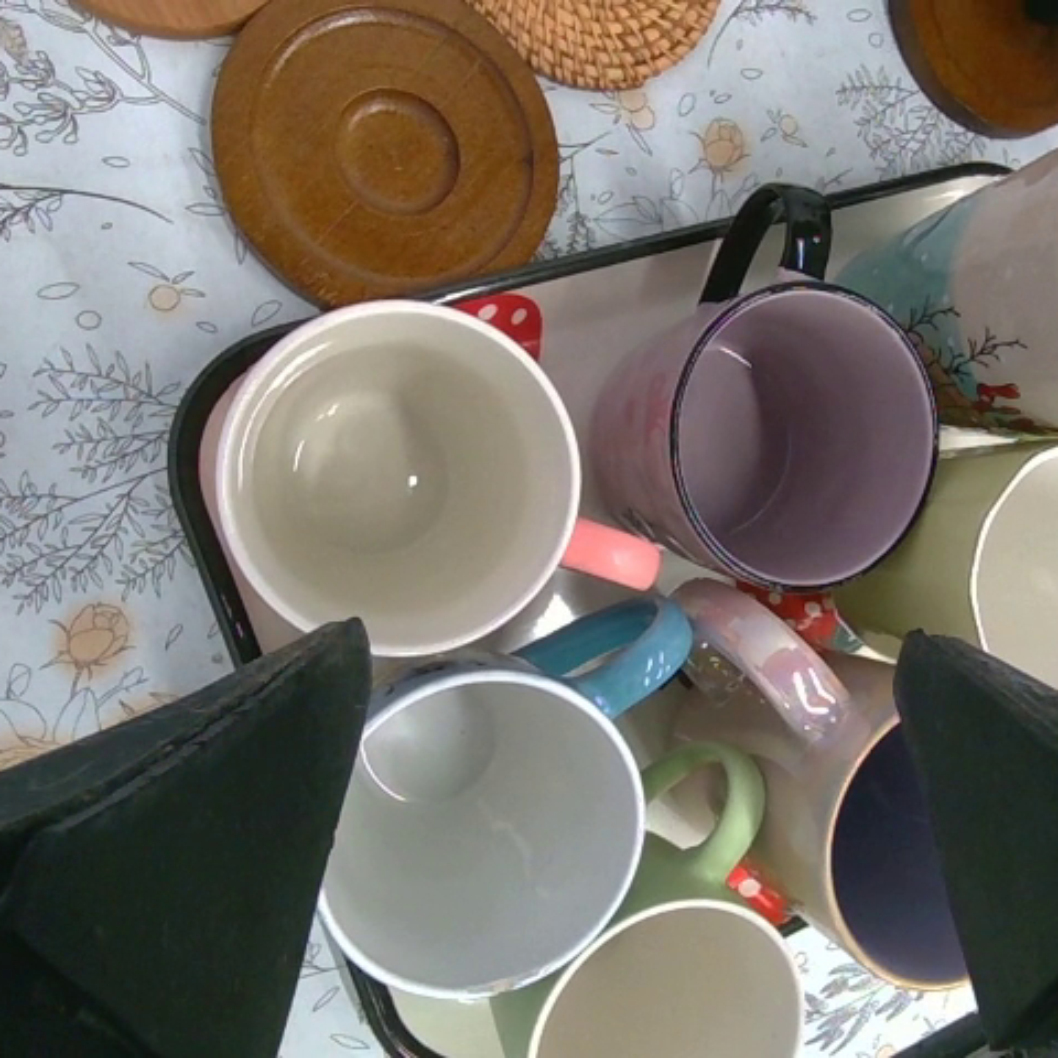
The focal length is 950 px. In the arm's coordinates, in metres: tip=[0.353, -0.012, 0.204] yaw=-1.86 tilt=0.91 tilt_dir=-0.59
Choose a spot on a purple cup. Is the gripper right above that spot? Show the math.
Purple cup: at (765, 417)
Spot straight below the gripper: (518, 612)
Offset right in the picture ≈ 0.115 m
Offset up in the picture ≈ 0.060 m
Picture right, in the arm's axes = (cos(yaw), sin(yaw)) = (cos(-1.86), sin(-1.86)) = (-0.285, -0.958)
Picture up, in the arm's axes = (-sin(yaw), cos(yaw)) = (0.958, -0.285)
Move = offset right × picture right + offset up × picture up = 0.115 × (-0.285, -0.958) + 0.060 × (0.958, -0.285) = (0.025, -0.127) m
Goal = tip + move = (0.353, -0.012) + (0.025, -0.127) = (0.378, -0.139) m
Length of the move = √(0.025² + (-0.127)²) = 0.129 m
Lined up (within 0.02 m)? 0.129 ≥ 0.02, so no
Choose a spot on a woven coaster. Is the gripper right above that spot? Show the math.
Woven coaster: at (602, 45)
Spot straight below the gripper: (518, 612)
Offset right in the picture ≈ 0.052 m
Offset up in the picture ≈ 0.190 m
Picture right, in the arm's axes = (cos(yaw), sin(yaw)) = (cos(-1.86), sin(-1.86)) = (-0.285, -0.958)
Picture up, in the arm's axes = (-sin(yaw), cos(yaw)) = (0.958, -0.285)
Move = offset right × picture right + offset up × picture up = 0.052 × (-0.285, -0.958) + 0.190 × (0.958, -0.285) = (0.167, -0.104) m
Goal = tip + move = (0.353, -0.012) + (0.167, -0.104) = (0.520, -0.116) m
Length of the move = √(0.167² + (-0.104)²) = 0.197 m
Lined up (within 0.02 m)? 0.197 ≥ 0.02, so no
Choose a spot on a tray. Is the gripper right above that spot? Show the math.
Tray: at (616, 292)
Spot straight below the gripper: (518, 612)
Offset right in the picture ≈ 0.057 m
Offset up in the picture ≈ 0.104 m
Picture right, in the arm's axes = (cos(yaw), sin(yaw)) = (cos(-1.86), sin(-1.86)) = (-0.285, -0.958)
Picture up, in the arm's axes = (-sin(yaw), cos(yaw)) = (0.958, -0.285)
Move = offset right × picture right + offset up × picture up = 0.057 × (-0.285, -0.958) + 0.104 × (0.958, -0.285) = (0.083, -0.084) m
Goal = tip + move = (0.353, -0.012) + (0.083, -0.084) = (0.436, -0.096) m
Length of the move = √(0.083² + (-0.084)²) = 0.118 m
Lined up (within 0.02 m)? 0.118 ≥ 0.02, so no
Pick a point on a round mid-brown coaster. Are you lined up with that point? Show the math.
Round mid-brown coaster: at (382, 126)
Spot straight below the gripper: (518, 612)
Offset right in the picture ≈ -0.024 m
Offset up in the picture ≈ 0.150 m
Picture right, in the arm's axes = (cos(yaw), sin(yaw)) = (cos(-1.86), sin(-1.86)) = (-0.285, -0.958)
Picture up, in the arm's axes = (-sin(yaw), cos(yaw)) = (0.958, -0.285)
Move = offset right × picture right + offset up × picture up = -0.024 × (-0.285, -0.958) + 0.150 × (0.958, -0.285) = (0.151, -0.020) m
Goal = tip + move = (0.353, -0.012) + (0.151, -0.020) = (0.504, -0.032) m
Length of the move = √(0.151² + (-0.020)²) = 0.152 m
Lined up (within 0.02 m)? 0.152 ≥ 0.02, so no
